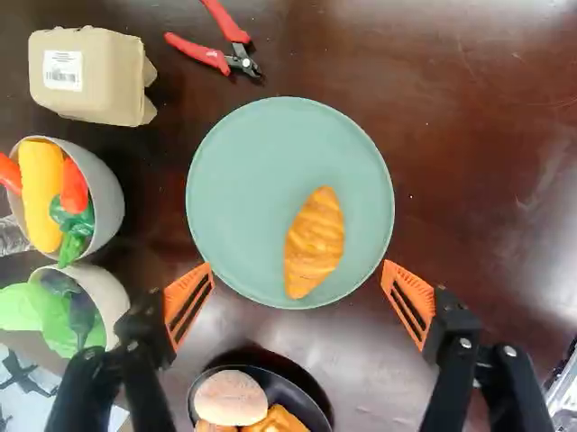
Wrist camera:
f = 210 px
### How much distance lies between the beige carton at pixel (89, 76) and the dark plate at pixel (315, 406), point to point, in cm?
The distance is about 51.2 cm.

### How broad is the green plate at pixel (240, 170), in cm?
Something like 25.4 cm.

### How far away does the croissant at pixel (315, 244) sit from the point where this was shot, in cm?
Roughly 23.1 cm.

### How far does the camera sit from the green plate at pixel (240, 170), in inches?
The green plate at pixel (240, 170) sits about 10.5 in away.

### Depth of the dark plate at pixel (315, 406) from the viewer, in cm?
About 32.6 cm.

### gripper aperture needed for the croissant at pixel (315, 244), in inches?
I'd say 2.6 in.

